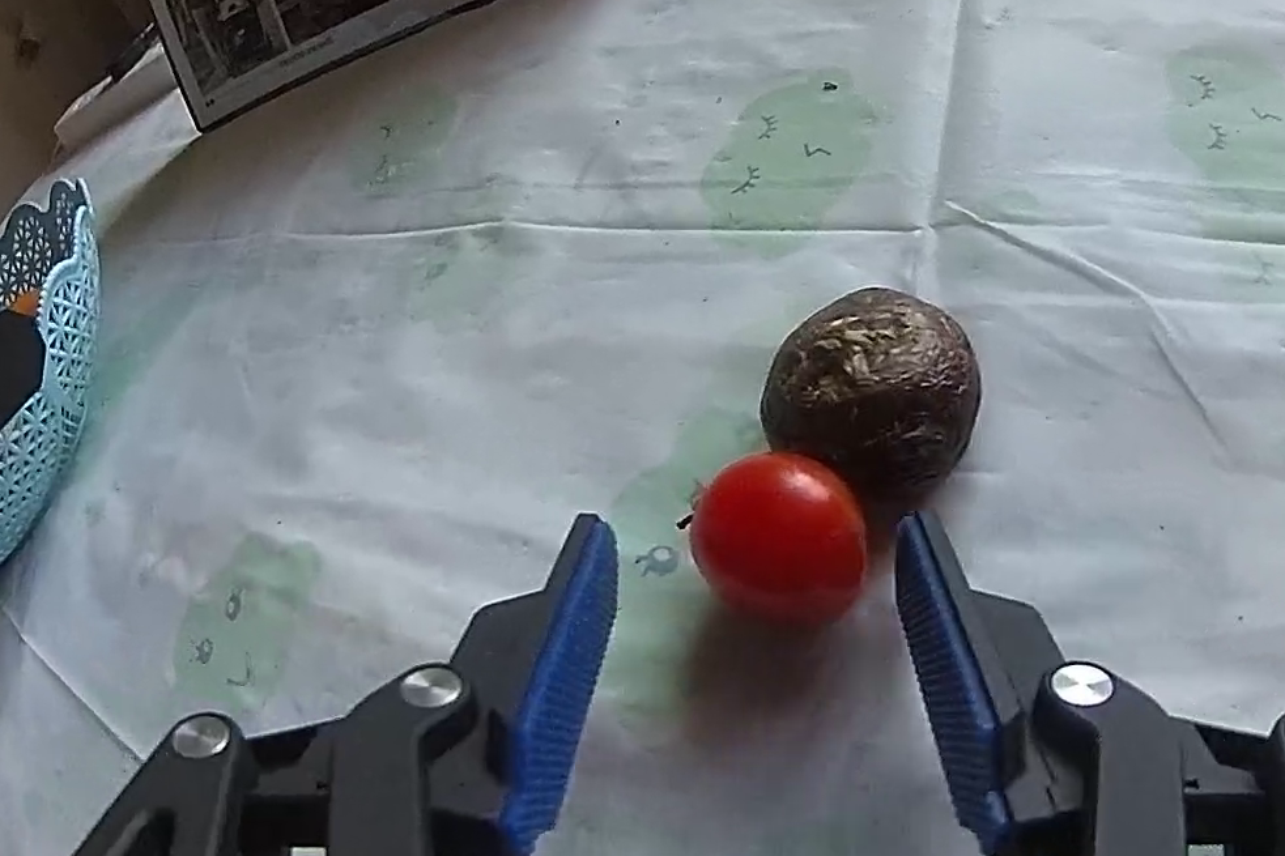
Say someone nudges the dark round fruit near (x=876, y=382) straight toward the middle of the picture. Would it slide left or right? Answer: left
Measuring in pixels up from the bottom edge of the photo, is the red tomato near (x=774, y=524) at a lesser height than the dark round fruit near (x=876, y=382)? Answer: yes
